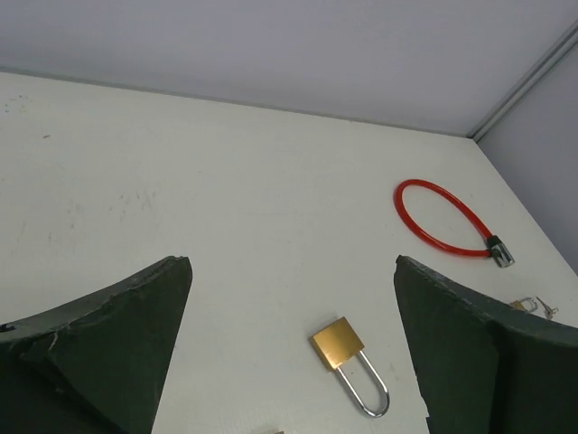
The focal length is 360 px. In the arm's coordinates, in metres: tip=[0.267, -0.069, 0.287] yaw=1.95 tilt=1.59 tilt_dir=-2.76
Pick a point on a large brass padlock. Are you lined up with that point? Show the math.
Large brass padlock: pixel (336, 344)
Spot straight below the gripper: (192, 407)
Gap right in the picture ~ 0.153 m
Gap up in the picture ~ 0.080 m
Picture right, in the arm's axes = (cos(yaw), sin(yaw)) = (cos(1.95), sin(1.95)) = (-0.370, 0.929)
Picture up, in the arm's axes = (-sin(yaw), cos(yaw)) = (-0.929, -0.370)
Move = gap right * picture right + gap up * picture up = 0.153 * (-0.370, 0.929) + 0.080 * (-0.929, -0.370) = (-0.131, 0.113) m
Target = tip + move = (0.267, -0.069) + (-0.131, 0.113) = (0.136, 0.044) m
Length of the move = sqrt((-0.131)**2 + 0.113**2) = 0.173 m
Lined up (within 0.02 m)? 0.173 >= 0.02, so no
